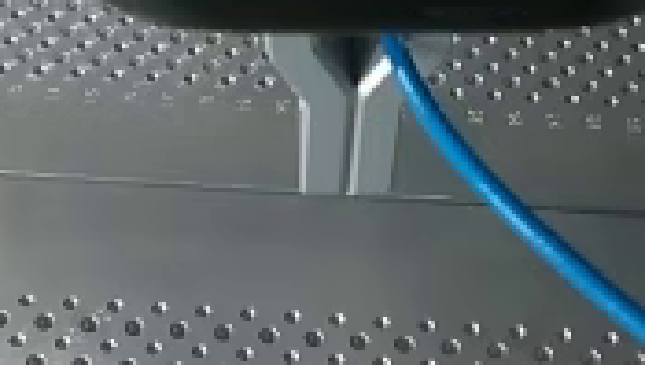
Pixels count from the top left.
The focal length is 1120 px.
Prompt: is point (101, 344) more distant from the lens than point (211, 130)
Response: nope

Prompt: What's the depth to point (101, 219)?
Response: Roughly 52.7 cm.

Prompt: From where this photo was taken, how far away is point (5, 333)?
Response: I'd say 48.9 cm.

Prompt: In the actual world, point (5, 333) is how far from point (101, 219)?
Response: Around 7.1 cm, point to point.

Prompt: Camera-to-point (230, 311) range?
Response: Maybe 50.2 cm.

